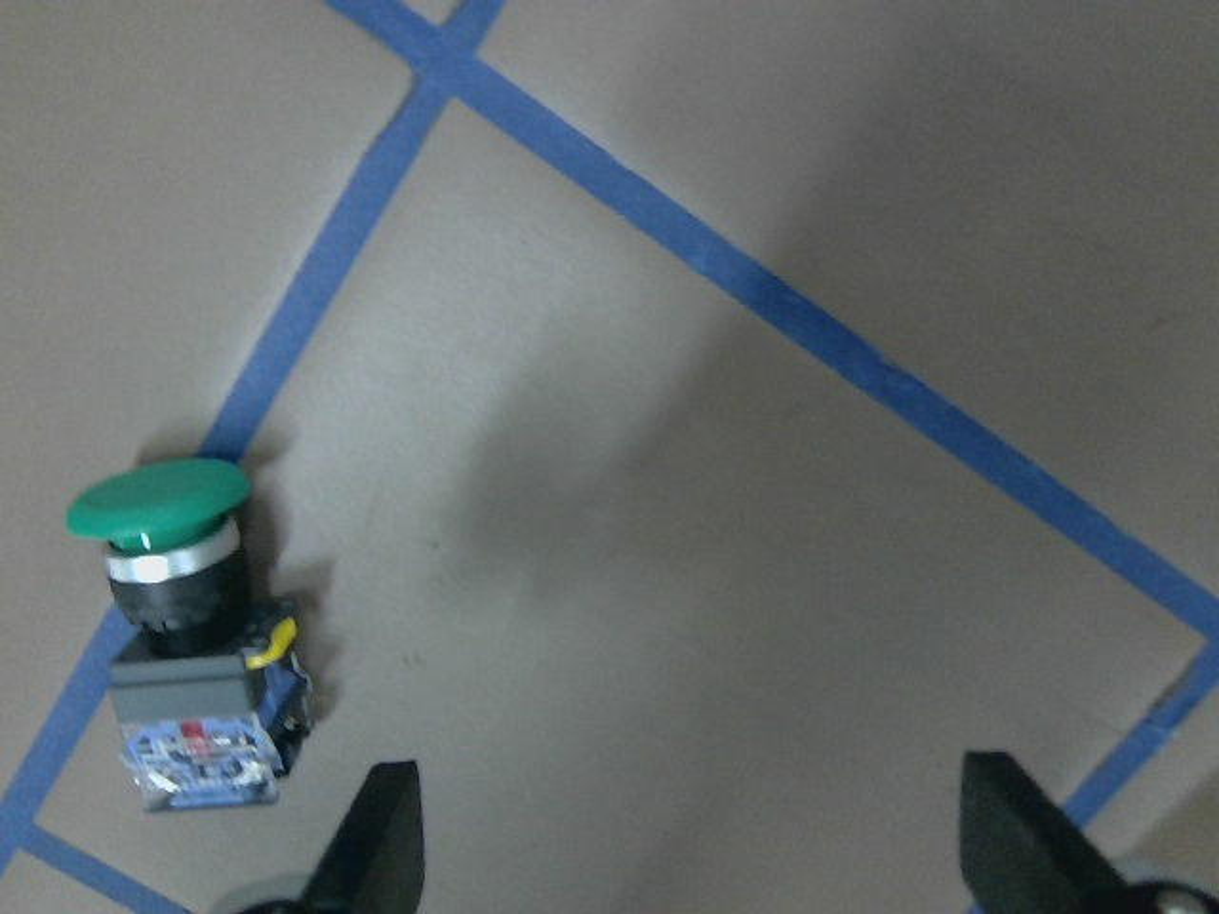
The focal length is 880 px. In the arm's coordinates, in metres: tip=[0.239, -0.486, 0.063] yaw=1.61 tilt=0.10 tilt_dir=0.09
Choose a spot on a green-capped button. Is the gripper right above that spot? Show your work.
Green-capped button: at (159, 505)
Spot straight below the gripper: (662, 619)
Offset right in the picture ~ -0.110 m
Offset up in the picture ~ 0.043 m
Picture right, in the arm's axes = (cos(yaw), sin(yaw)) = (cos(1.61), sin(1.61)) = (-0.039, 0.999)
Picture up, in the arm's axes = (-sin(yaw), cos(yaw)) = (-0.999, -0.039)
Move = offset right * picture right + offset up * picture up = -0.110 * (-0.039, 0.999) + 0.043 * (-0.999, -0.039) = (-0.039, -0.112) m
Goal = tip + move = (0.239, -0.486) + (-0.039, -0.112) = (0.200, -0.598) m
Length of the move = sqrt((-0.039)**2 + (-0.112)**2) = 0.119 m
Lined up (within 0.02 m)? 0.119 >= 0.02, so no
